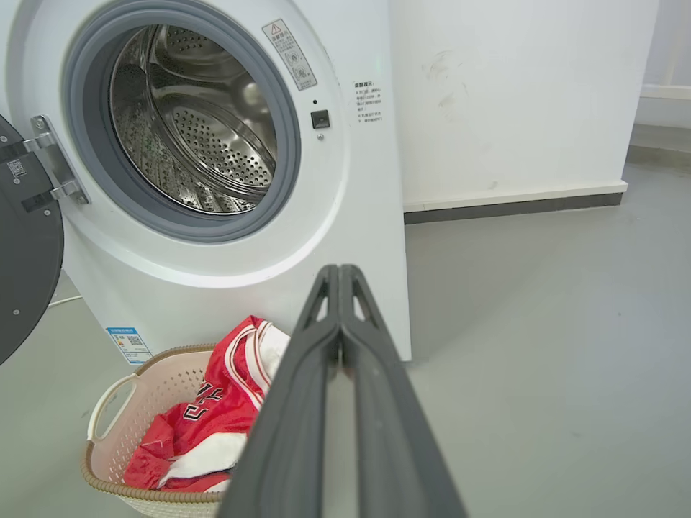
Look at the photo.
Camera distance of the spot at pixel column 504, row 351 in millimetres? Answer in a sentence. I'd say 710 millimetres.
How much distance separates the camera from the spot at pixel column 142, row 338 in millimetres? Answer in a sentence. The depth is 711 millimetres.
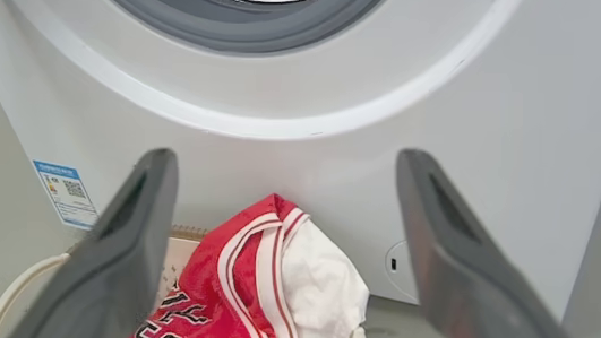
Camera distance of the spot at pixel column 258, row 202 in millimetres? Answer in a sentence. I'd say 537 millimetres.
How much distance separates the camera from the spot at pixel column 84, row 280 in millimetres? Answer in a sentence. The depth is 79 millimetres.
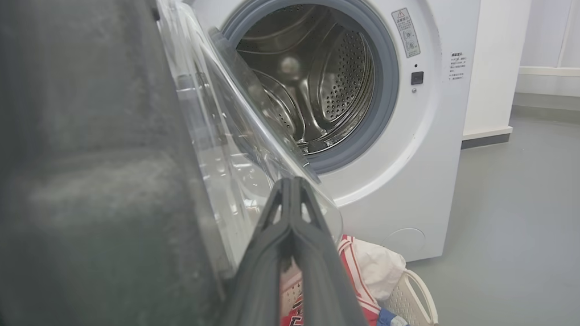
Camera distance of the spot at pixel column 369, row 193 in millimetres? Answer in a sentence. I'd say 583 millimetres.
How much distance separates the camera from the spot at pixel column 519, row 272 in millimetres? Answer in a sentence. The depth is 639 millimetres.
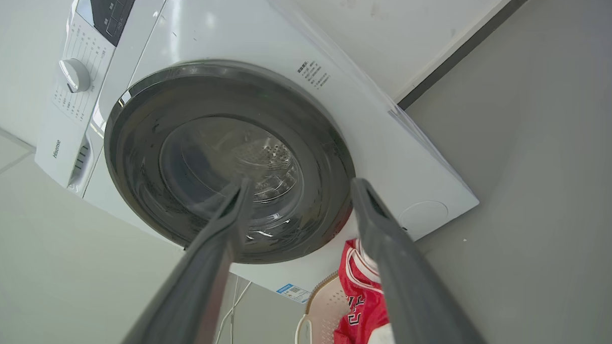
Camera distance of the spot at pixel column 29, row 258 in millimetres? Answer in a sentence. I'd say 916 millimetres.
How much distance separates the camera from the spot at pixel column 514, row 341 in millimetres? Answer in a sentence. The depth is 411 millimetres.
